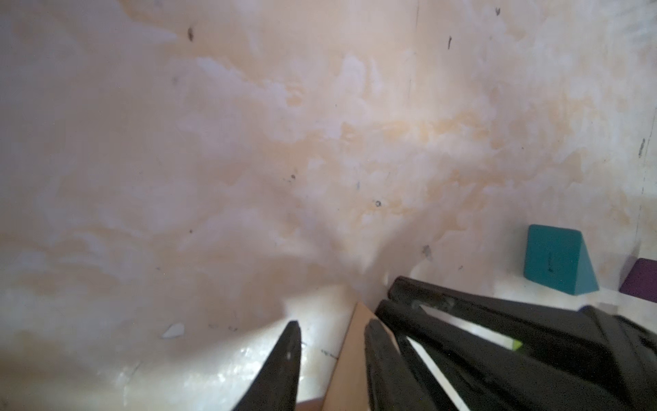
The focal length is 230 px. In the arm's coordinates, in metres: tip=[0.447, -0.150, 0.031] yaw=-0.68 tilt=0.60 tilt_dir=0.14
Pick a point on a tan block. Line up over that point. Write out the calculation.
Tan block: pixel (350, 363)
Spot straight below the gripper: (317, 313)
Gap right in the image ≈ 0.013 m
Gap up in the image ≈ -0.021 m
Image right, in the arm's axes = (cos(yaw), sin(yaw)) = (cos(-0.68), sin(-0.68)) = (0.778, -0.629)
Image up, in the arm's axes = (-sin(yaw), cos(yaw)) = (0.629, 0.778)
Move = gap right × image right + gap up × image up = 0.013 × (0.778, -0.629) + (-0.021) × (0.629, 0.778) = (-0.003, -0.025) m
New position = tip + move = (0.447, -0.150) + (-0.003, -0.025) = (0.444, -0.175) m
Length of the move = √((-0.003)² + (-0.025)²) = 0.025 m
Already lined up (within 0.02 m)? 0.025 ≥ 0.02, so no
